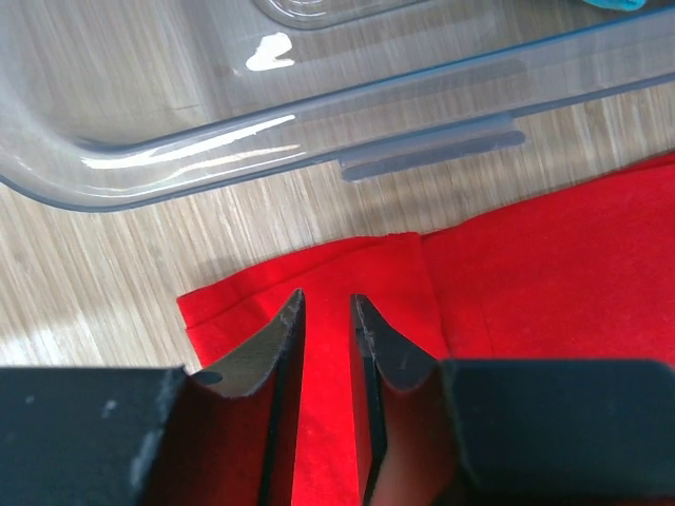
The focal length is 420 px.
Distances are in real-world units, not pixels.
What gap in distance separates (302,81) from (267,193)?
0.049 meters

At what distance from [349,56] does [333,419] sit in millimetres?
160

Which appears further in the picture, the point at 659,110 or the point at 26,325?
the point at 26,325

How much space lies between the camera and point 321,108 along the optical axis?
3.40 inches

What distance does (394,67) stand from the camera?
0.166 metres

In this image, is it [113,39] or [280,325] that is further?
[113,39]

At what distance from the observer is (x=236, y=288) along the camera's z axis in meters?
0.190

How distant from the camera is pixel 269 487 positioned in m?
0.069

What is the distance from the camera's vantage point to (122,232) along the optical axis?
19.2 centimetres

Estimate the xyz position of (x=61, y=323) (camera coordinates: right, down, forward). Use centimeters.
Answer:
(-13.8, 3.4, 20.4)

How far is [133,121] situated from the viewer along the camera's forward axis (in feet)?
0.599

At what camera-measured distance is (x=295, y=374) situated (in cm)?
10.3

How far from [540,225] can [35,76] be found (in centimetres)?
23.0

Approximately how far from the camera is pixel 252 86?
17.4 cm

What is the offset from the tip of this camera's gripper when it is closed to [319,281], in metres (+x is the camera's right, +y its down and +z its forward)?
(-0.005, -0.006, 0.035)

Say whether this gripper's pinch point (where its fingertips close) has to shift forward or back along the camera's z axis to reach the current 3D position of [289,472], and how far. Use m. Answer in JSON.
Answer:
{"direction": "back", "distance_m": 0.061}

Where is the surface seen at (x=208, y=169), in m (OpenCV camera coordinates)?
(-0.029, -0.019, 0.092)

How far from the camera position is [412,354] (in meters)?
0.093

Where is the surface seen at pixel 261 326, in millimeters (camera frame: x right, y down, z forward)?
(-35, 32, 189)

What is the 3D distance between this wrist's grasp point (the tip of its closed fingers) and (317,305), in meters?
0.037

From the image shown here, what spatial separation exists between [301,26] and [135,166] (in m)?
0.109

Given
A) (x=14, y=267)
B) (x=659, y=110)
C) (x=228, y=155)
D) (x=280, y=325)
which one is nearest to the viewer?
(x=228, y=155)

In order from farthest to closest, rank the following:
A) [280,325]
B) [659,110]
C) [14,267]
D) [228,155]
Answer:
[14,267]
[659,110]
[280,325]
[228,155]

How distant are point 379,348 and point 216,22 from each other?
0.501 feet

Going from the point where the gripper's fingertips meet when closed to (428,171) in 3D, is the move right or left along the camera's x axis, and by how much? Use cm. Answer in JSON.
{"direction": "right", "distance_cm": 4.1}

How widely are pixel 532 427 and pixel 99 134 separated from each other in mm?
208
